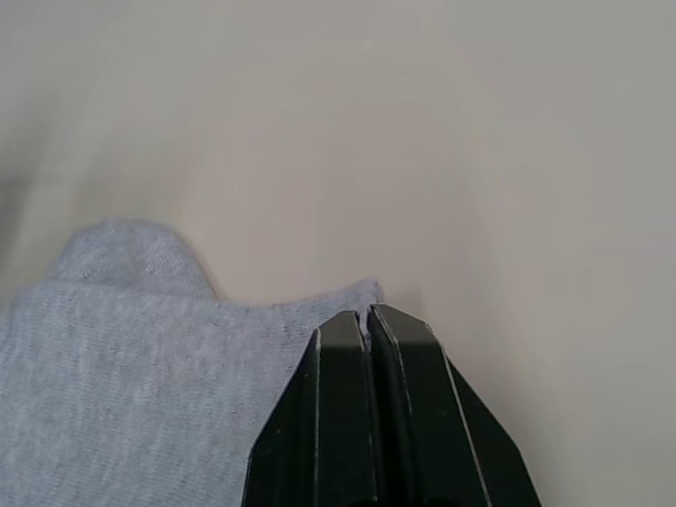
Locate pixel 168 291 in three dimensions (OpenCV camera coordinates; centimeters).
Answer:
(-5.6, 1.3, 17.3)

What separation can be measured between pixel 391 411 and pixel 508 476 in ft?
0.053

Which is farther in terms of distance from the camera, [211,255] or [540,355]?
[211,255]

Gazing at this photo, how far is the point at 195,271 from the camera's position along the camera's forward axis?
17.7 cm

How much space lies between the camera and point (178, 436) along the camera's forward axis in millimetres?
121

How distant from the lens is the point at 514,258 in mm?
139

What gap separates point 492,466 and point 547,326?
0.075 meters

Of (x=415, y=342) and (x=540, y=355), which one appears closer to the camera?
(x=415, y=342)

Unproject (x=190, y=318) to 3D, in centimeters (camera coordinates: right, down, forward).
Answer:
(-4.4, 1.9, 15.3)

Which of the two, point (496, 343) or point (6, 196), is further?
point (6, 196)

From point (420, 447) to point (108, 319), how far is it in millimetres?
130

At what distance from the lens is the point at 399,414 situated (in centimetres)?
6.6

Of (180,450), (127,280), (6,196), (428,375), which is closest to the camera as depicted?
(428,375)

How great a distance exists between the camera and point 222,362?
135 millimetres

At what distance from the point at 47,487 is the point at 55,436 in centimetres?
1.4

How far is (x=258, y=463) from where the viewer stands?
0.062 m

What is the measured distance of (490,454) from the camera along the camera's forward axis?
61 mm

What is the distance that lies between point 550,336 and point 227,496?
0.083 meters

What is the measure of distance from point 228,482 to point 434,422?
6.6cm

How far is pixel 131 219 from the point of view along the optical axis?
22.7 centimetres

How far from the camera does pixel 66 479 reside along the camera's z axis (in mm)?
133

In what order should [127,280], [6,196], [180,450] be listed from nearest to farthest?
[180,450]
[127,280]
[6,196]

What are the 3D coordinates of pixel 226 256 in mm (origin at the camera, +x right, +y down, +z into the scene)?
(-39, 1, 181)
